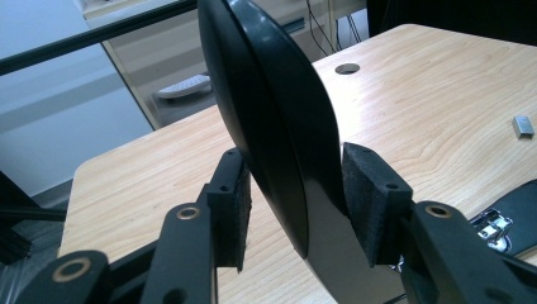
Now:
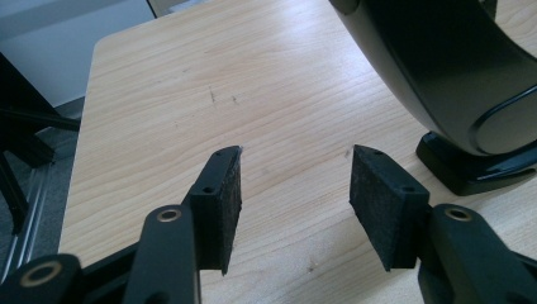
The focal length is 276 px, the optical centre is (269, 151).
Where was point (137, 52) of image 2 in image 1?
[113, 182]
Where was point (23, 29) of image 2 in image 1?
[8, 128]
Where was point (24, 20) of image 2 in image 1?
[10, 120]
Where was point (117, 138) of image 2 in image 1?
hidden
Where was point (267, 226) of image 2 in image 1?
out of view
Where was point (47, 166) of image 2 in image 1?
[22, 261]
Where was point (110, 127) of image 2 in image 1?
hidden
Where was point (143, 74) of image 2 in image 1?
[118, 209]
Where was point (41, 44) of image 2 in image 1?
[24, 139]
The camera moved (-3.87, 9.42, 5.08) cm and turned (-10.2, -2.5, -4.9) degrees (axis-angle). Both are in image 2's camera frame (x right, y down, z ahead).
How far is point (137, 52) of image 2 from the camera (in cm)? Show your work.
Same point in image 1: (113, 182)
Lens distortion: small
With the camera's turn undone = (113, 182) rotated by (10.2, 2.5, 4.9) degrees = (129, 120)
Parallax in y = 120 − 52 = 68 px
Pixels from centre = 120 − 151 = -31 px
Depth = (focal length × move down − pixels from centre × move ahead) ÷ parallax = (276 × 9.42 − (-31) × 5.08) ÷ 68 = (2599.92 − (-157.48)) ÷ 68 = 2757.4 ÷ 68 = 40.6 cm
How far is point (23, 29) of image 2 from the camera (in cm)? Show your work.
Same point in image 1: (8, 128)
Lens distortion: small
With the camera's turn undone = (8, 128) rotated by (10.2, 2.5, 4.9) degrees = (26, 57)
Parallax in y = 57 − 29 = 28 px
Pixels from centre = 57 − 151 = -94 px
Depth = (focal length × move down − pixels from centre × move ahead) ÷ parallax = (276 × 9.42 − (-94) × 5.08) ÷ 28 = (2599.92 − (-477.52)) ÷ 28 = 3077.44 ÷ 28 = 109.9 cm
